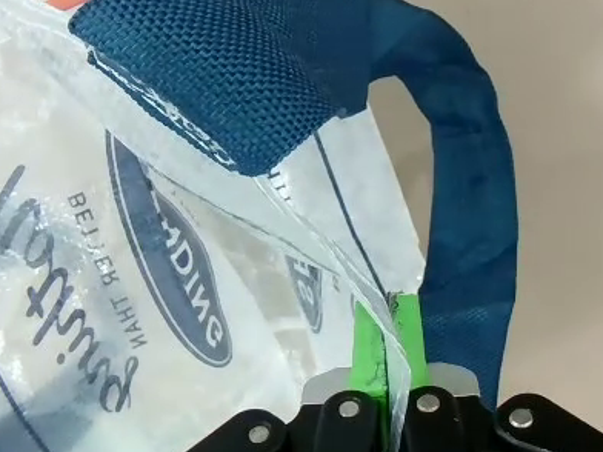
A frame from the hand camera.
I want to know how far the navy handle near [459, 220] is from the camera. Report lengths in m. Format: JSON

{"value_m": 0.171}

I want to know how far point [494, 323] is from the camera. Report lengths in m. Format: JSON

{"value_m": 0.167}

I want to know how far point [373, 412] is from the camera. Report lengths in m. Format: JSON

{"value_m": 0.102}

